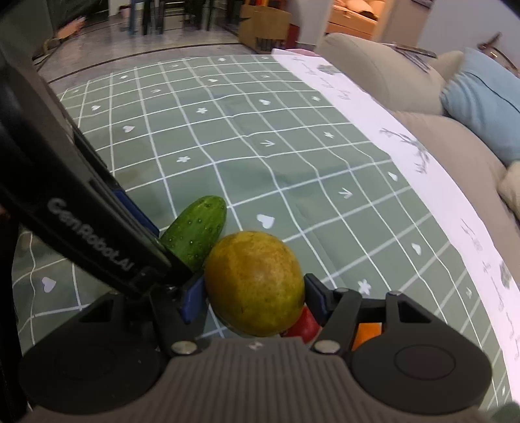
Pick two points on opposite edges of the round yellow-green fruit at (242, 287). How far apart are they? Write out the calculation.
Actual span: about 4.9 cm
Endpoints: (209, 297), (300, 270)
Span in pixels = sqrt((300 - 209)^2 + (297 - 270)^2) = 95 px
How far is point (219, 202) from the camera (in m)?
0.186
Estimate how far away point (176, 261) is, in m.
0.121
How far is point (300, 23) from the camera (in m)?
1.528
